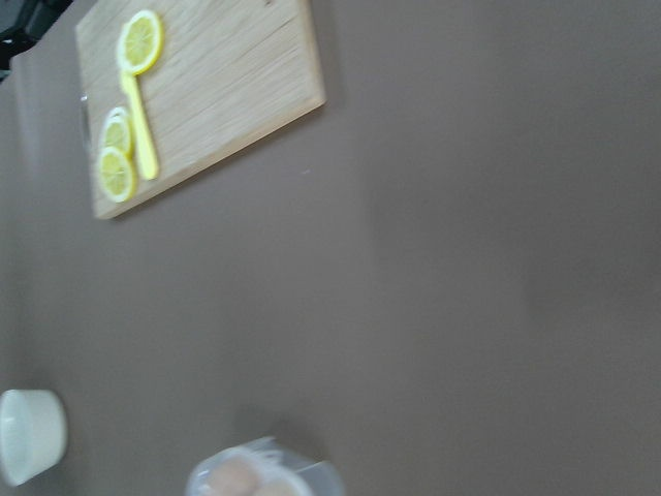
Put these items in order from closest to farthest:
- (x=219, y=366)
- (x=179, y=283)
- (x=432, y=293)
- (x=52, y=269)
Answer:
1. (x=432, y=293)
2. (x=219, y=366)
3. (x=179, y=283)
4. (x=52, y=269)

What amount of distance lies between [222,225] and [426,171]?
0.204m

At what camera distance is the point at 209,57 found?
16.28 inches

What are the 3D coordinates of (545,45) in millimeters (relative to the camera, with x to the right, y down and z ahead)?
(116, -109, 259)

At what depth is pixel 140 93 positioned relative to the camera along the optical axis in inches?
18.86

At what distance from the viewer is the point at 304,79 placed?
1.139ft

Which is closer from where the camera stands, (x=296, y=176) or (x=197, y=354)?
(x=296, y=176)

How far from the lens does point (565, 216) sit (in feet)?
0.832

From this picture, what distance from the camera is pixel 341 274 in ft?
1.134

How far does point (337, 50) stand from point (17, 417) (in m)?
0.647

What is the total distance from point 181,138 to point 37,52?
41.6cm

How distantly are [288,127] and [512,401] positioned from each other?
0.252 meters

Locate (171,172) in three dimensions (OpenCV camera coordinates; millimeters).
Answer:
(-151, -70, 450)

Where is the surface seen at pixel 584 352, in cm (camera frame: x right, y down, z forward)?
(13.1, 5.5, 24.8)

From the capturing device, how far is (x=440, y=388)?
298 millimetres

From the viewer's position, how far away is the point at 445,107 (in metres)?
0.296

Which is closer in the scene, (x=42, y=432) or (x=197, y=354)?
(x=197, y=354)

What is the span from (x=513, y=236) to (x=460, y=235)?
32 millimetres

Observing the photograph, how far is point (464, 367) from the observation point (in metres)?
0.288

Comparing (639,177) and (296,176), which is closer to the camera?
(639,177)

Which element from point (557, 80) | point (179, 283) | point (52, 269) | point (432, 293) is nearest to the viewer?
point (557, 80)

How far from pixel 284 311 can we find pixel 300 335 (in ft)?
0.078

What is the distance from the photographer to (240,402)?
41.4cm
